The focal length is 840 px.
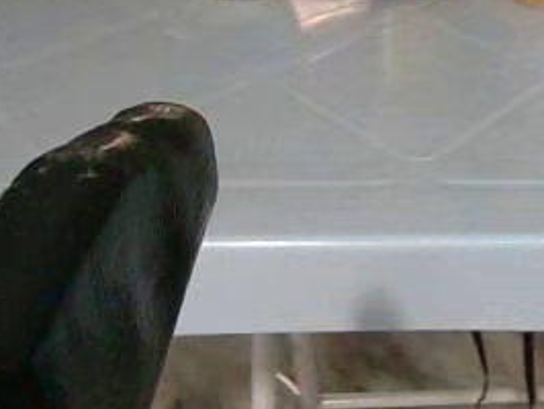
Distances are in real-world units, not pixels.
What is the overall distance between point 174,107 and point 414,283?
0.225 m

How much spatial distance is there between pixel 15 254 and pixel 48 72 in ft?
1.300

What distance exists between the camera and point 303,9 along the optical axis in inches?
20.22

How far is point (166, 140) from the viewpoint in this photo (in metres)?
0.096

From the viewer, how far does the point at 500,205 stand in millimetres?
322

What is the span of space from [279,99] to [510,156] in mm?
118

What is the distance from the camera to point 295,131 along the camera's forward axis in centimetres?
38.1

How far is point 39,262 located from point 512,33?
0.432 meters

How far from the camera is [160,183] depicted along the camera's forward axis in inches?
3.57

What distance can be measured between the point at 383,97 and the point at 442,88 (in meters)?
0.031

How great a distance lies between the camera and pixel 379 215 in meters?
0.322

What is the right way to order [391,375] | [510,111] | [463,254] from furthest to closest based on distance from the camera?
[391,375] → [510,111] → [463,254]

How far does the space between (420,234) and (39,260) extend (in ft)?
0.821

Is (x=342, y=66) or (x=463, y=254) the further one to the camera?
(x=342, y=66)

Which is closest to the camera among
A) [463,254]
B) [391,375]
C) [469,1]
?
[463,254]

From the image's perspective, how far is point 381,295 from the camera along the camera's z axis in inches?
12.69

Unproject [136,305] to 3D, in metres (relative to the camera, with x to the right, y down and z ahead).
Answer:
(-0.012, 0.009, 0.085)

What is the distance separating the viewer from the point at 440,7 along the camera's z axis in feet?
1.662

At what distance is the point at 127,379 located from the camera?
0.277ft

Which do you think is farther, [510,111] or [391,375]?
[391,375]

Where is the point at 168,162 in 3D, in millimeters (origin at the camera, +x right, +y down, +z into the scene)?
(-10, -5, 93)

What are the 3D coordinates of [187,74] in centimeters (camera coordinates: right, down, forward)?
(-4.1, -6.5, 44.2)

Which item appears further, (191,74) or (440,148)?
(191,74)
